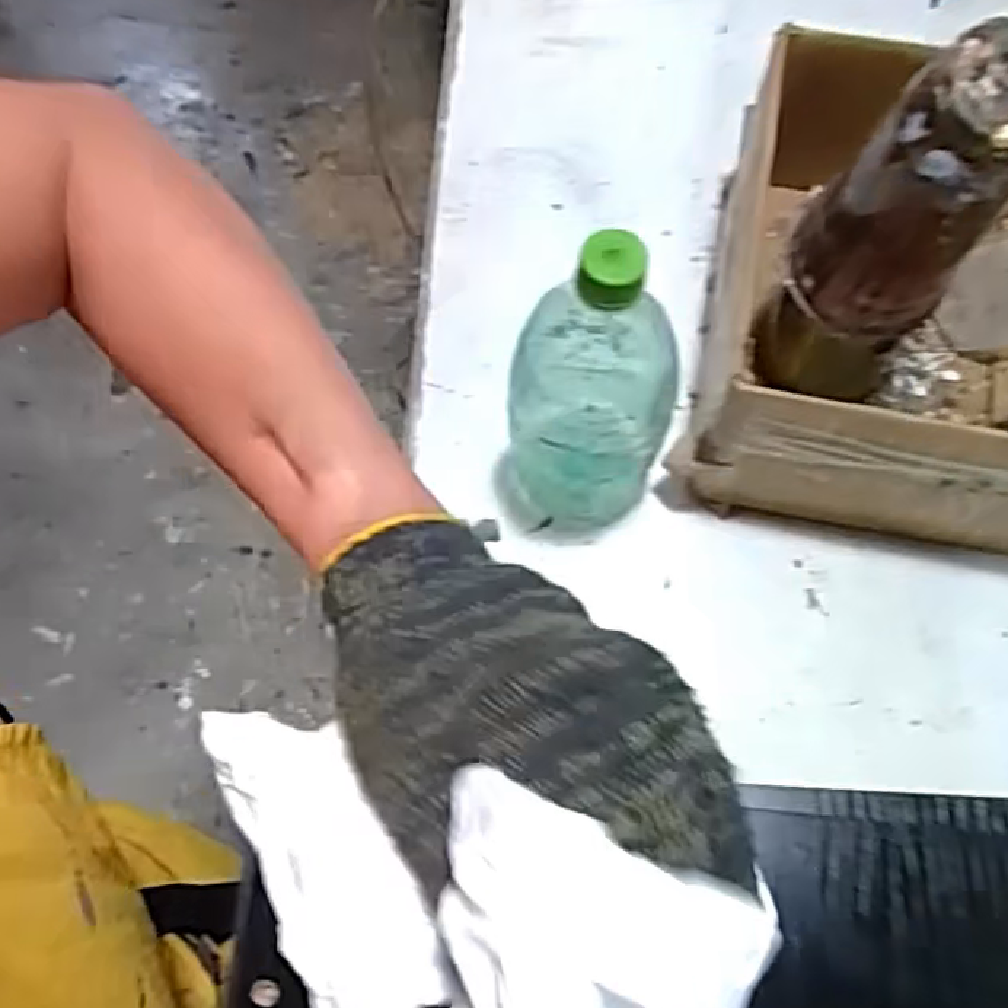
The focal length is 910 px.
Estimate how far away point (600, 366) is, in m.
0.453
